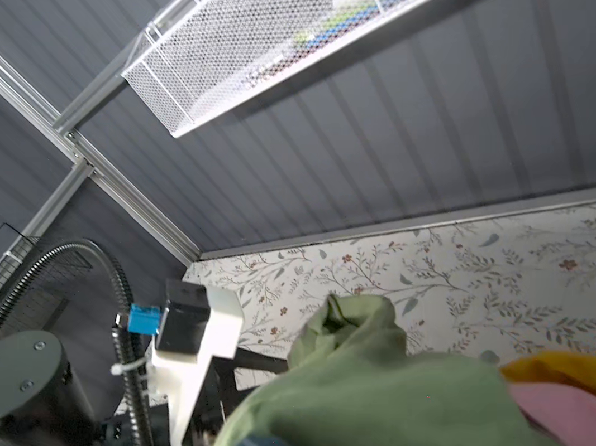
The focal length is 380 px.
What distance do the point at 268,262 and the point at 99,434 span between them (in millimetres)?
607

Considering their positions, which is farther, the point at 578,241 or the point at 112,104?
the point at 112,104

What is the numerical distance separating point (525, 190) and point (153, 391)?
1.905 feet

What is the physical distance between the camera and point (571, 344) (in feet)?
1.467

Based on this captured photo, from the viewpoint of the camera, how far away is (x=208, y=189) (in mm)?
829

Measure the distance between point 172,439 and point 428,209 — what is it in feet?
1.882

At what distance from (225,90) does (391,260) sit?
1.198 ft

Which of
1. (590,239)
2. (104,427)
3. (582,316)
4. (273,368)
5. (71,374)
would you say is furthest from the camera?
(590,239)

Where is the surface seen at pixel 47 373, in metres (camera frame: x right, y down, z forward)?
(-0.132, 0.074, 0.173)

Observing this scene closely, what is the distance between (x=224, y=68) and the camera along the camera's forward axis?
486 millimetres

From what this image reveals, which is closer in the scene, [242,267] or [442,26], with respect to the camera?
[442,26]

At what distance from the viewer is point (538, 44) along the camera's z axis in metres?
0.466

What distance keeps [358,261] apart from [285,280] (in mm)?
155

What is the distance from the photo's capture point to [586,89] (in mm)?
488

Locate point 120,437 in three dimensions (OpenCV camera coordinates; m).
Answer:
(-0.112, 0.128, 0.215)

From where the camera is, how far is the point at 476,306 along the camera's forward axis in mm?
524

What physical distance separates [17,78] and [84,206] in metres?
0.286

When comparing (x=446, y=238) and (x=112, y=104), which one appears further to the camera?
(x=112, y=104)

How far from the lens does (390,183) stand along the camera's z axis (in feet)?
2.188

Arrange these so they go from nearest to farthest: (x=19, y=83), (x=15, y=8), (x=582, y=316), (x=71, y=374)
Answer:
(x=71, y=374) < (x=582, y=316) < (x=15, y=8) < (x=19, y=83)

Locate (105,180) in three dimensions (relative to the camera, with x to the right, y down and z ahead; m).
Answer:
(-0.473, -0.099, 0.858)

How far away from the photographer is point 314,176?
0.705 metres

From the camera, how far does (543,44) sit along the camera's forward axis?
18.28 inches
